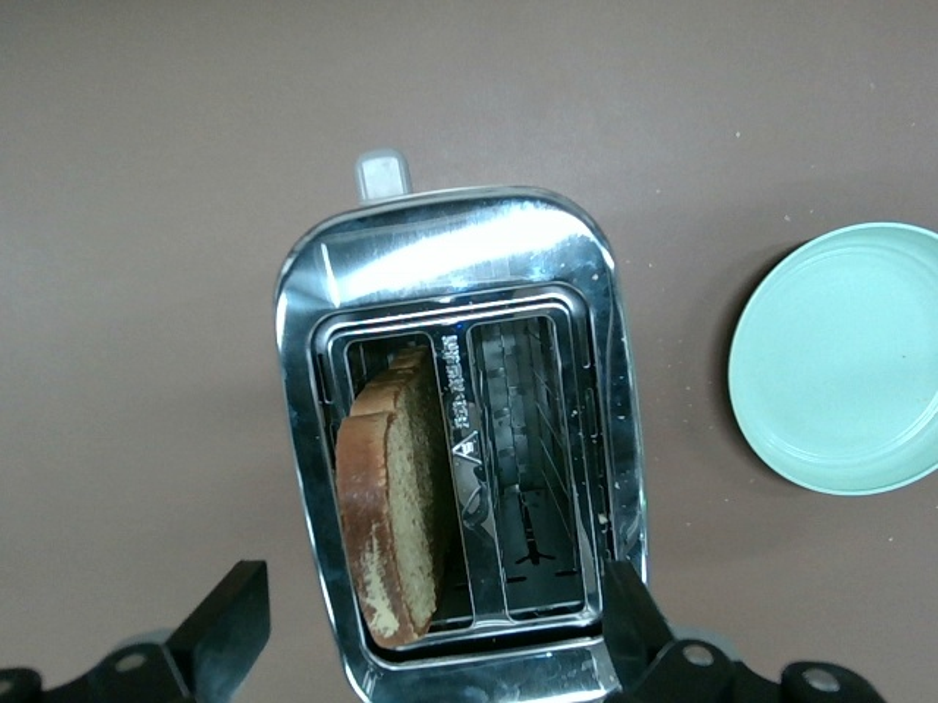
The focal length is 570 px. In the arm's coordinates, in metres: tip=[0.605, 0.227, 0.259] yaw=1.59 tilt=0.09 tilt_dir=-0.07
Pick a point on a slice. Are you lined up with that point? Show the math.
Slice: at (392, 457)
Spot straight below the gripper: (451, 465)
Error right in the picture: about -0.022 m
Error up in the picture: about 0.013 m
Picture right, in the arm's axes = (cos(yaw), sin(yaw)) = (cos(1.59), sin(1.59)) = (-0.019, 1.000)
Picture up, in the arm's axes = (-sin(yaw), cos(yaw)) = (-1.000, -0.019)
Move = error right * picture right + error up * picture up = -0.022 * (-0.019, 1.000) + 0.013 * (-1.000, -0.019) = (-0.013, -0.022) m
New position = tip + move = (0.605, 0.227) + (-0.013, -0.022) = (0.592, 0.205) m
Length of the move = sqrt((-0.013)^2 + (-0.022)^2) = 0.026 m
Lined up (within 0.02 m)? 0.026 >= 0.02, so no
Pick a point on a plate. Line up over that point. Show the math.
Plate: at (836, 340)
Spot straight below the gripper: (451, 465)
Error right in the picture: about 0.280 m
Error up in the picture: about 0.024 m
Picture right, in the arm's axes = (cos(yaw), sin(yaw)) = (cos(1.59), sin(1.59)) = (-0.019, 1.000)
Picture up, in the arm's axes = (-sin(yaw), cos(yaw)) = (-1.000, -0.019)
Move = error right * picture right + error up * picture up = 0.280 * (-0.019, 1.000) + 0.024 * (-1.000, -0.019) = (-0.029, 0.280) m
New position = tip + move = (0.605, 0.227) + (-0.029, 0.280) = (0.576, 0.507) m
Length of the move = sqrt((-0.029)^2 + 0.280^2) = 0.281 m
Lined up already (within 0.02 m)? 0.281 >= 0.02, so no
